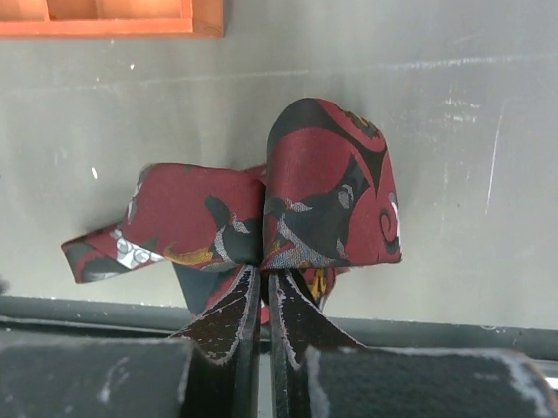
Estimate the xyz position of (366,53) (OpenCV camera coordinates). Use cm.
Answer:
(5.3, -9.5, 23.8)

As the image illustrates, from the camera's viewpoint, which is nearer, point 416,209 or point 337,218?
point 337,218

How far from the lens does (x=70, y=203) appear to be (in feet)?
1.048

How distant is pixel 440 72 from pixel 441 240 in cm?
10.9

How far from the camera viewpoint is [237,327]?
83 millimetres

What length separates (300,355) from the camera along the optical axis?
0.066 meters

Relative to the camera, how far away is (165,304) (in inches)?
13.12

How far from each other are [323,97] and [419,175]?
0.081 meters

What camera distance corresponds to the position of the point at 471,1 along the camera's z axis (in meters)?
0.219

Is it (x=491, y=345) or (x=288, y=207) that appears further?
(x=491, y=345)

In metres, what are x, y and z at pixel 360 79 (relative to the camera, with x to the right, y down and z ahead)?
(0.050, -0.081, 0.244)

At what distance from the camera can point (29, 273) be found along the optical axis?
35.5 centimetres

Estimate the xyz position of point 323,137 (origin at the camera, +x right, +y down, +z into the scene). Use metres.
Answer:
(0.015, -0.024, 0.135)

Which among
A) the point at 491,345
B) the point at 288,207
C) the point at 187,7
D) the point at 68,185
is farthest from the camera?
the point at 68,185

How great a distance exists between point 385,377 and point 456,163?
24.3 cm

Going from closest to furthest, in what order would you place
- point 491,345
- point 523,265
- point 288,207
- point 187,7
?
point 288,207
point 187,7
point 523,265
point 491,345

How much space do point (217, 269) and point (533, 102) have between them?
0.692 ft

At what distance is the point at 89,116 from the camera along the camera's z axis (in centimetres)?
29.1

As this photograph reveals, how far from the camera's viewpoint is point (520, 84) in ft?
0.743

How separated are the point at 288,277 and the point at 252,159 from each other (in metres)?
0.164

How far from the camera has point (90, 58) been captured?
0.276 meters

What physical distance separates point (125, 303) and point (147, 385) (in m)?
0.344

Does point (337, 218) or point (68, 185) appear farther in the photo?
point (68, 185)
